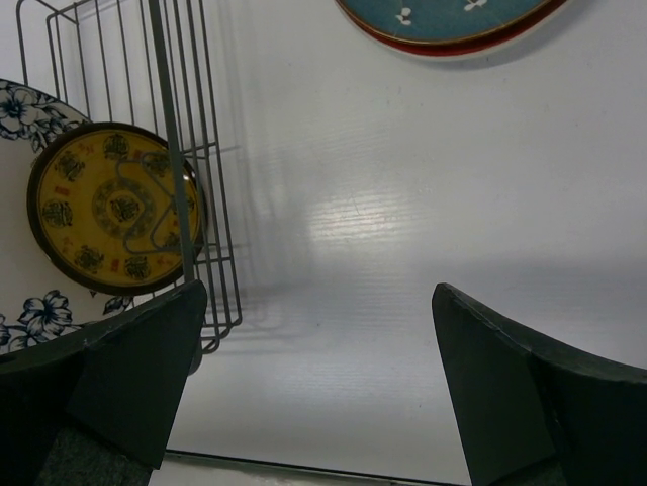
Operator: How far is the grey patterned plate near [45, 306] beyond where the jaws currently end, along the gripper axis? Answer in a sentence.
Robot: It's 7.8 cm.
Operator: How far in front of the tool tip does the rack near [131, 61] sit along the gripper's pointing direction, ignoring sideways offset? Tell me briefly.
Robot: Around 34.3 cm to go.
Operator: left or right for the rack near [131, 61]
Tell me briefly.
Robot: Left!
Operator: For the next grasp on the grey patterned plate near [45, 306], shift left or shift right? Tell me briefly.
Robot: Left for the grey patterned plate near [45, 306].
